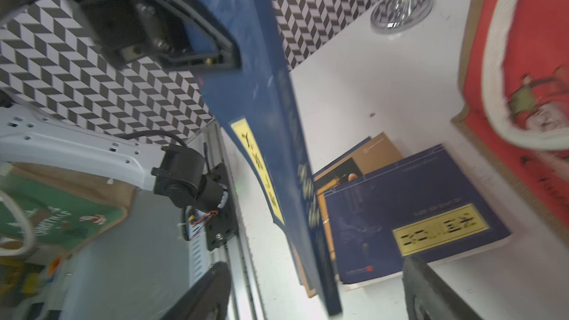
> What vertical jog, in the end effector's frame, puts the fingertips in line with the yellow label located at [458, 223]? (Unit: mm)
down 87
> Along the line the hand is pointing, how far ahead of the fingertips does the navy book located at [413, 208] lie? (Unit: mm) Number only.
145
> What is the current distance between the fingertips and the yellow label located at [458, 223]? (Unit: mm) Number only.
226
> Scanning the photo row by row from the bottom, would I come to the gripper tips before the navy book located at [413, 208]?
yes
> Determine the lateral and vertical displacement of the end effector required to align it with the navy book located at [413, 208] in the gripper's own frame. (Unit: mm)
right 138, then down 93
